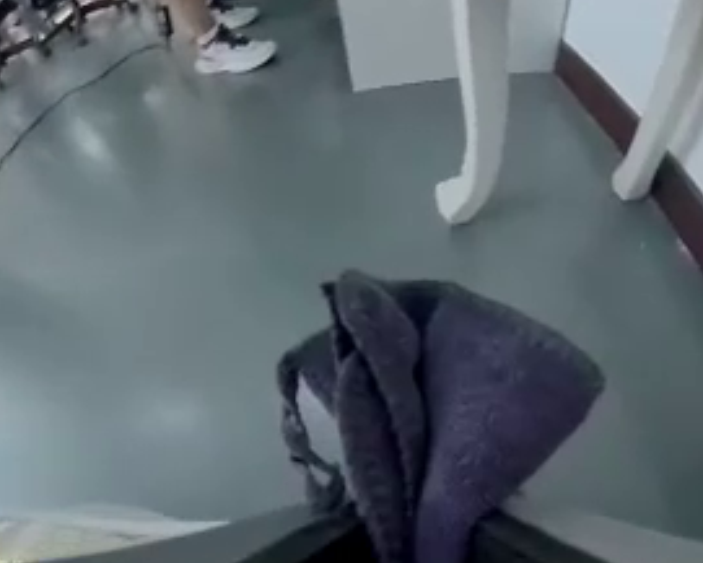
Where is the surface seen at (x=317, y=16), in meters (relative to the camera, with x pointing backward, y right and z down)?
(-1.390, -0.162, -1.041)

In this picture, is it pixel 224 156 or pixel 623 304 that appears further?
pixel 224 156

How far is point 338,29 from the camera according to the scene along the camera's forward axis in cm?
128.0

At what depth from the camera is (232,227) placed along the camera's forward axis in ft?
2.694

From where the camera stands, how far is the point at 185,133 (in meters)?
1.069

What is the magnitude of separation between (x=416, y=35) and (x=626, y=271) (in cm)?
75.9

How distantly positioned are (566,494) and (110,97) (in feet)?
6.034

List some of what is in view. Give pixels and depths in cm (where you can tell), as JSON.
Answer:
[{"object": "seat", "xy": [76, 540]}, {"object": "cloth", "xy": [431, 411], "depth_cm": 9.1}]

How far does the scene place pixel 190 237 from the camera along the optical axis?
83.2 centimetres

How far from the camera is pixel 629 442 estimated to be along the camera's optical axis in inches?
17.65

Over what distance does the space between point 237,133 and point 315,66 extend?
0.358 metres

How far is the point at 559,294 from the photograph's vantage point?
1.959ft

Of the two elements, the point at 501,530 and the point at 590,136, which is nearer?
the point at 501,530

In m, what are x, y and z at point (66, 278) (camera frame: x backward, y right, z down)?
(-0.848, -0.679, -0.010)

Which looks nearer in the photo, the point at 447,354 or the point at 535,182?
the point at 447,354

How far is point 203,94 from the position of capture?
1.179 m

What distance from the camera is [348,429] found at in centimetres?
9.3

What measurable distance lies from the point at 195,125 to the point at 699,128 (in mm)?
1223
